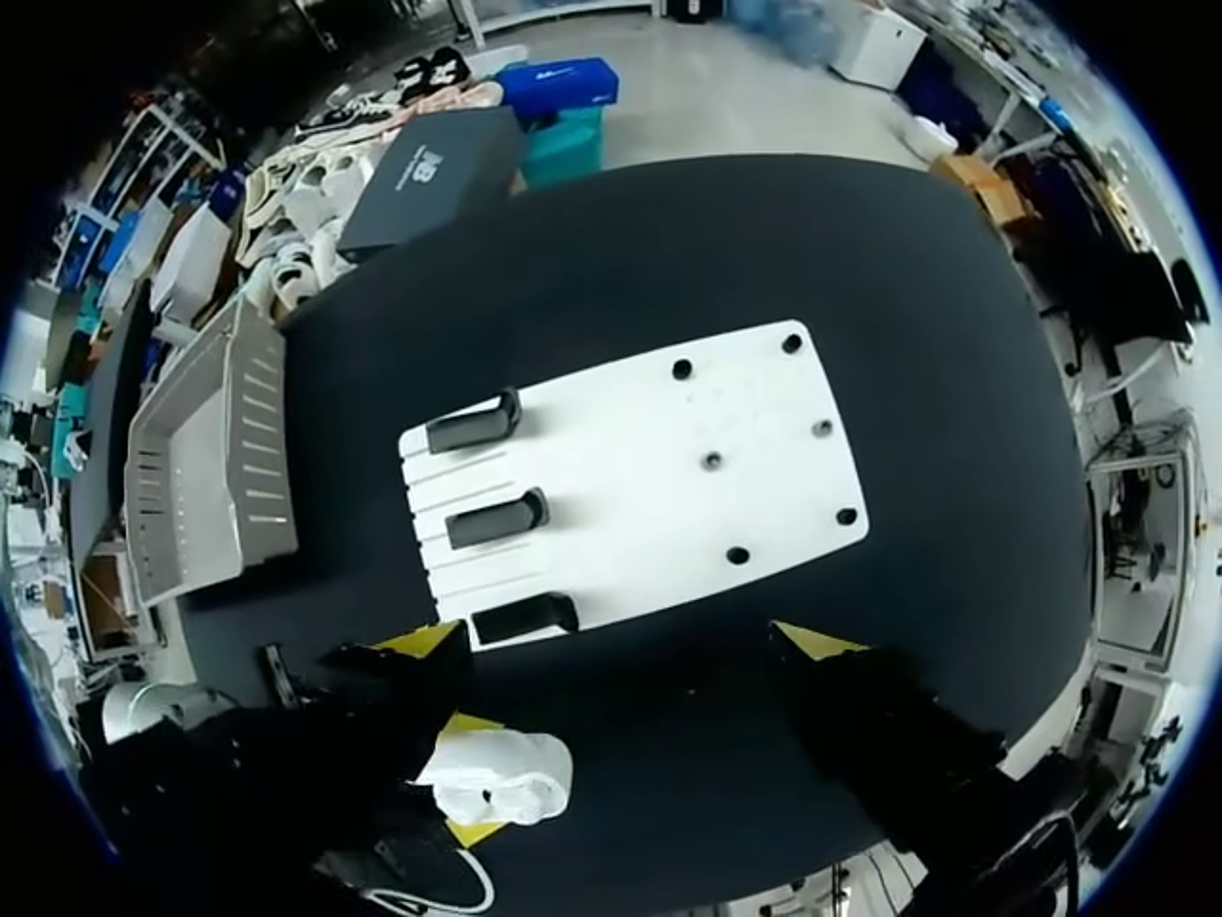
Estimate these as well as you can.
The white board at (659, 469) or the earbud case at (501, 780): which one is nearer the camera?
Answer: The earbud case, it seems.
